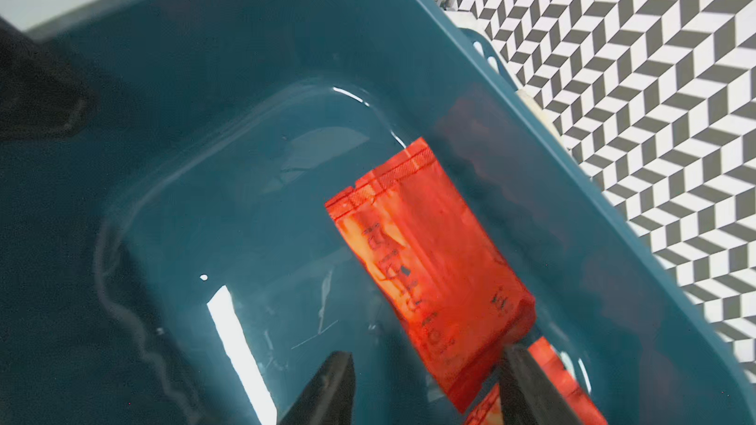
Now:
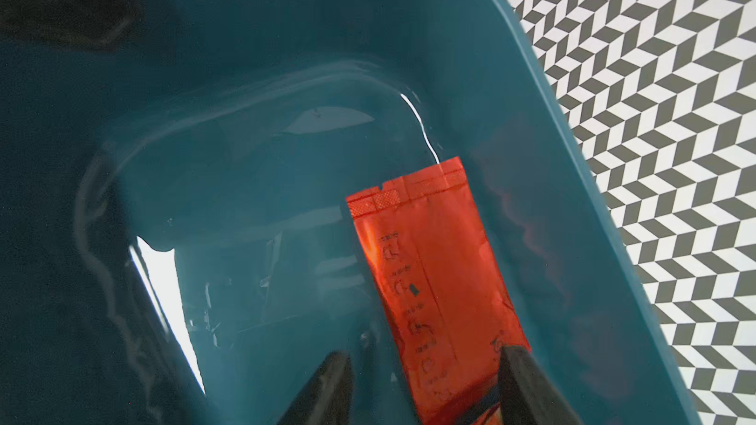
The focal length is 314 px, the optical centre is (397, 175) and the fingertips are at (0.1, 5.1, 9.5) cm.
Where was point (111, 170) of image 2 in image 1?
[118, 230]
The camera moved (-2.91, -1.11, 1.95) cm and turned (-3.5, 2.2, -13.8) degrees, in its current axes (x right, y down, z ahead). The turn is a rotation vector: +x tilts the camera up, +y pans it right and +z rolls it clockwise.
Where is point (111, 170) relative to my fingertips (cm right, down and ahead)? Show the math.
In image 1: (118, 230)
Lens distortion: small
Without the rotation = (118, 230) rotated by (3.5, -2.2, 13.8) degrees = (93, 141)
Shift in y = 141 - 170 = -29 px
Pixels from centre = 141 - 175 = -34 px
Depth = (focal length × move down - pixels from centre × move ahead) / shift = (314 × (-1.11) - (-34) × 1.95) / (-29) = (-348.54 - (-66.3)) / (-29) = -282.24 / (-29) = 9.7 cm
Right of the camera = (x - centre x) × depth / focal length = (111 - 397) × 9.7 / 314 = -8.8 cm
Down from the camera = (y - centre y) × depth / focal length = (170 - 175) × 9.7 / 314 = -0.2 cm
Offset = (right, down, depth) - fingertips = (-8.8, -0.2, 9.7) - (0.1, 5.1, 9.5) = (-8.9, -5.3, 0.2) cm
Between the fingers? no
